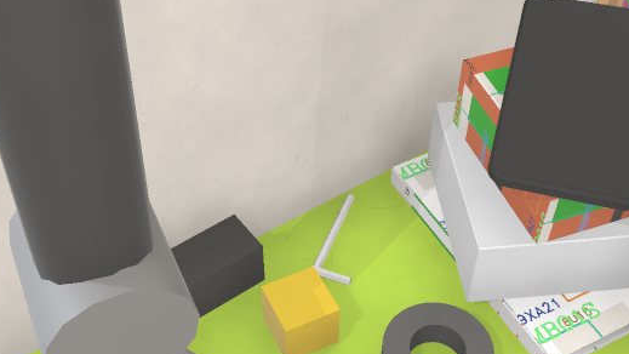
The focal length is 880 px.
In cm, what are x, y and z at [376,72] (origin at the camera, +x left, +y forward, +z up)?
(-3.8, 54.6, 6.4)

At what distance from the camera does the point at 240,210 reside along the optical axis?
0.554 m

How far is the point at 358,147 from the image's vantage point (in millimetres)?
586

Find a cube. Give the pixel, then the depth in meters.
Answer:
(301, 314), 0.502 meters

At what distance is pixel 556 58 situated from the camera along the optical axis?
1.672ft

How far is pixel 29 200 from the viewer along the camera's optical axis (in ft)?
1.013

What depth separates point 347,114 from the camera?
55.6 centimetres

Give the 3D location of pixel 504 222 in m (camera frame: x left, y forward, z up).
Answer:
(-0.108, 0.506, -0.026)

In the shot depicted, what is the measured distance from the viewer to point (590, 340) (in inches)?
20.24

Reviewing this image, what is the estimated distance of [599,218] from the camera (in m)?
0.497

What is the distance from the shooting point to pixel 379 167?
617mm

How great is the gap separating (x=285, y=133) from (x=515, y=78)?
0.449 ft

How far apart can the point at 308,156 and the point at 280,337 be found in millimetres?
118
